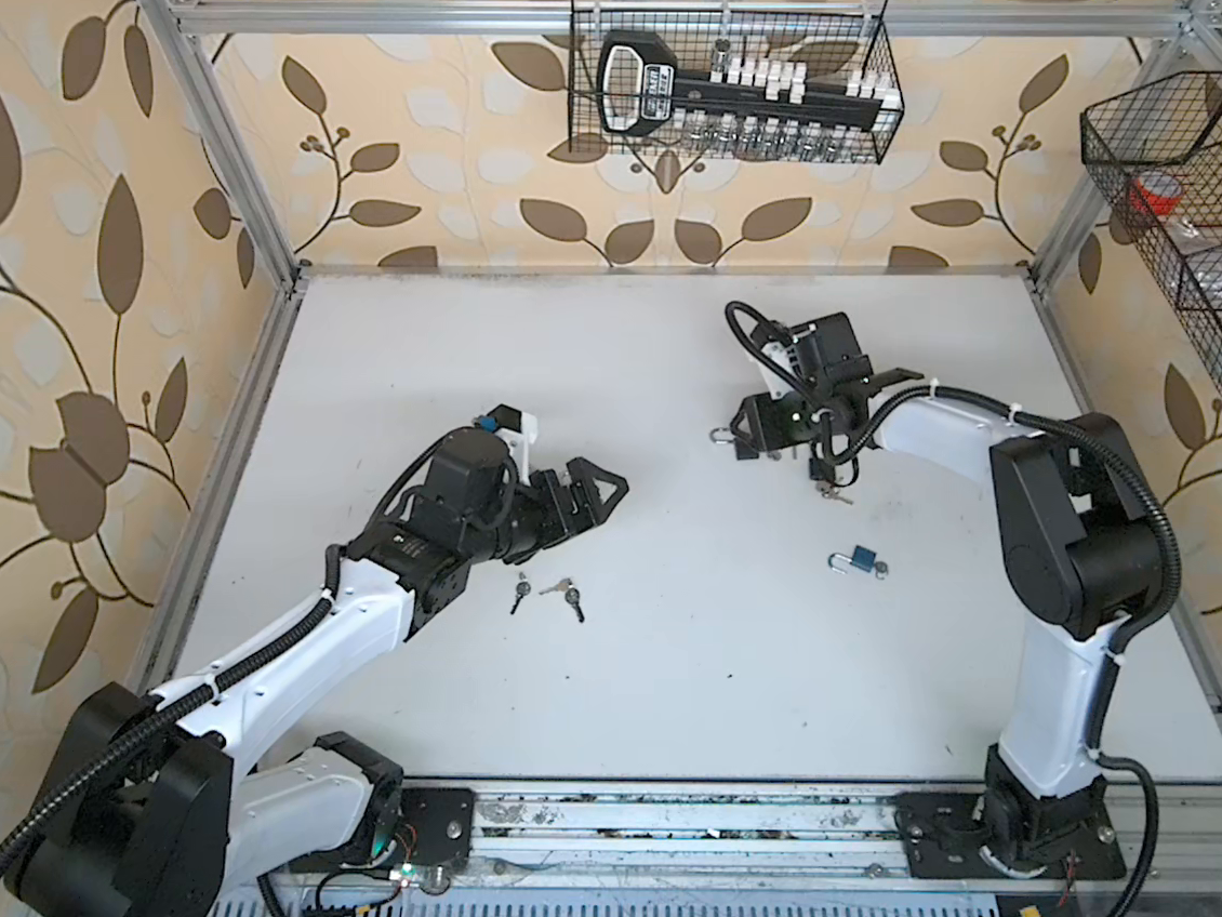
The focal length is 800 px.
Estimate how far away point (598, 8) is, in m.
0.917
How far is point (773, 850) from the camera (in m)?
0.745
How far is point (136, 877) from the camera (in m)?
0.405
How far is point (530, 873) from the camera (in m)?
0.734
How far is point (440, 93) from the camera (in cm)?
103.6
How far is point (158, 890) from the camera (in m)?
0.400
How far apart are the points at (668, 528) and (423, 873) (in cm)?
43.1
